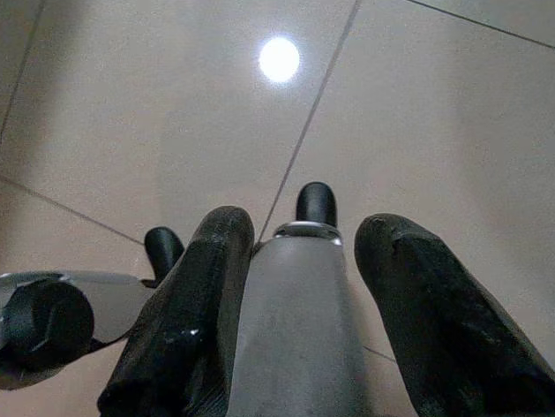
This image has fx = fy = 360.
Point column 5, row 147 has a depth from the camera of 0.684 m.
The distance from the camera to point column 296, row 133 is 0.623 m.
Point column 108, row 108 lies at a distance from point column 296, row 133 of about 0.351 m.
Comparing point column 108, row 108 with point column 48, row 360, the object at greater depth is point column 108, row 108.
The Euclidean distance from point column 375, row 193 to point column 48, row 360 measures 0.501 m.
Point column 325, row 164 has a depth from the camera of 0.624 m.
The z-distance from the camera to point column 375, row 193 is 0.614 m.
